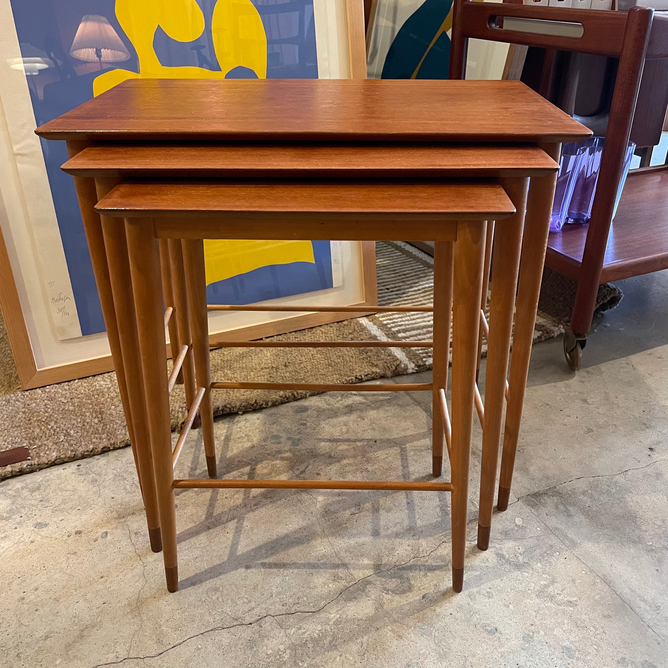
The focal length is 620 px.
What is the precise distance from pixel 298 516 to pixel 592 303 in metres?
0.84

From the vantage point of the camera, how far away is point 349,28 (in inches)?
60.7

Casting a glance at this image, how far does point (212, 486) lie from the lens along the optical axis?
898mm

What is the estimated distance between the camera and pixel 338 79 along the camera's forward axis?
4.33 feet

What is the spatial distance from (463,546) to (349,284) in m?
0.97

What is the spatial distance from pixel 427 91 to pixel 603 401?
0.83 metres

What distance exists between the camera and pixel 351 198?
699 mm

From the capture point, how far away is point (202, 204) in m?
0.68

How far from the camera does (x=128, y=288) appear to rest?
0.82 metres

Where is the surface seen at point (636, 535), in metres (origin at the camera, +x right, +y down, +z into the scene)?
(0.52, 0.34, 1.07)

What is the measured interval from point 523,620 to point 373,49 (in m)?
1.99

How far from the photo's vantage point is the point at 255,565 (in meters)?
1.02

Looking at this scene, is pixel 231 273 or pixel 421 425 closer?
pixel 421 425

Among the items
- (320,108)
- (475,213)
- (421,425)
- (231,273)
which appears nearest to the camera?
(475,213)

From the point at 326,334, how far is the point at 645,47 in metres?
0.97

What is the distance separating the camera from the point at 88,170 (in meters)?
0.69

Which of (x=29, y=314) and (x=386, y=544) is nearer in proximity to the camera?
(x=386, y=544)

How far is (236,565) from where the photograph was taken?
1.02 meters

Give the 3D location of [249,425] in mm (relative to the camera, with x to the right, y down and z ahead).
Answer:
(-186, 201, 1369)

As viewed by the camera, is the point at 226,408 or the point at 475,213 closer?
the point at 475,213

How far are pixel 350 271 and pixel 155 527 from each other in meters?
0.94

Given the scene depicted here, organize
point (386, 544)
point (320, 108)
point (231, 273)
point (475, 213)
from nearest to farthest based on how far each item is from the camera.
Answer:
1. point (475, 213)
2. point (320, 108)
3. point (386, 544)
4. point (231, 273)

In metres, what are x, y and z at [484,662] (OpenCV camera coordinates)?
(0.21, 0.45, 0.86)
